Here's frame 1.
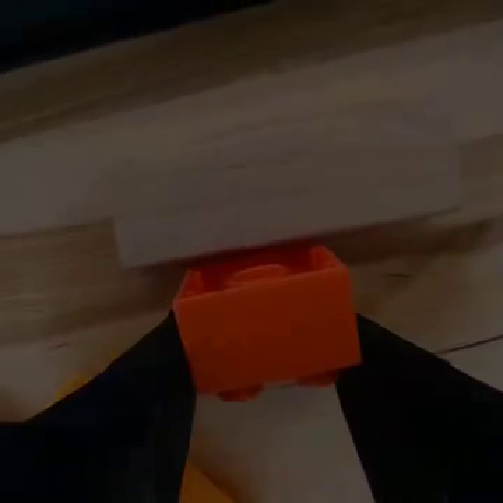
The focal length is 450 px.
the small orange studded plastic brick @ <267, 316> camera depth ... 0.083 m.
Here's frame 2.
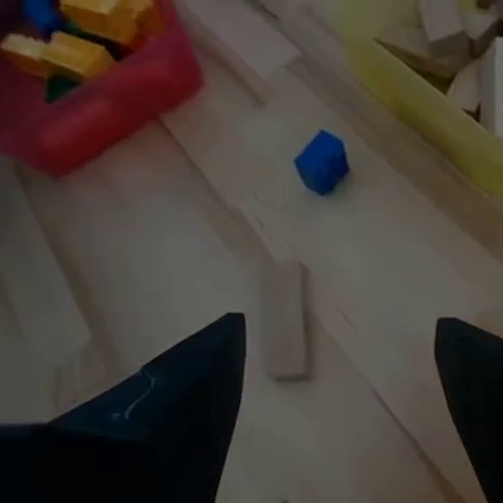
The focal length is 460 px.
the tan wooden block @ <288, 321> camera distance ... 0.290 m.
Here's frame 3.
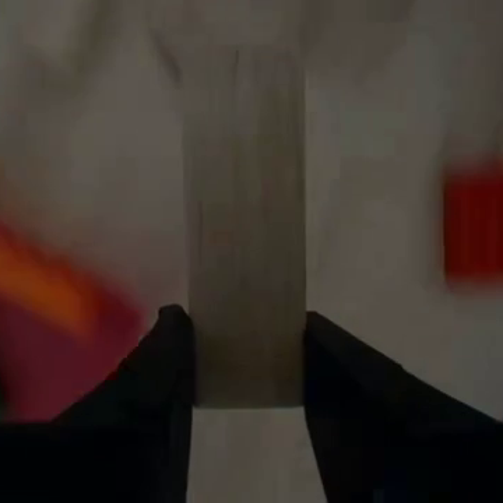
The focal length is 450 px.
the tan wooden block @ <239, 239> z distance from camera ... 0.098 m.
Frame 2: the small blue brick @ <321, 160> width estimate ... 0.040 m.
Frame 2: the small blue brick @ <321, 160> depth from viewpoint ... 0.310 m.
